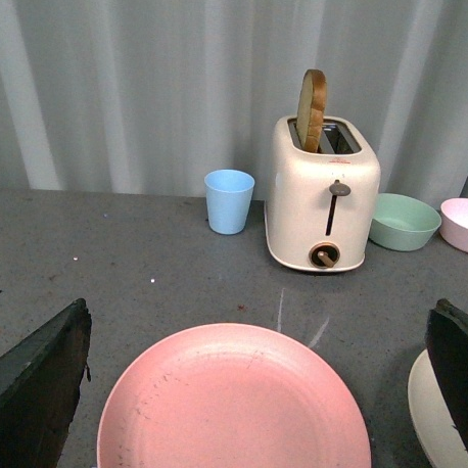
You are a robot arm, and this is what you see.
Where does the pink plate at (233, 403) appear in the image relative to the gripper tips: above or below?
In the image, the pink plate at (233, 403) is below the gripper tips.
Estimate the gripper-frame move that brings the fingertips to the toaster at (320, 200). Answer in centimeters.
The hand-frame displacement from the fingertips to the toaster at (320, 200) is 11.5 cm to the right, 15.2 cm down and 37.4 cm forward.
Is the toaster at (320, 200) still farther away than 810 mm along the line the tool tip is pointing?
no
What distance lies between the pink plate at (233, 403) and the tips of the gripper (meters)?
0.328 m.
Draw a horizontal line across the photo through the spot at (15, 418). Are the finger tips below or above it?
The finger tips appear above the spot at (15, 418) in the photo.
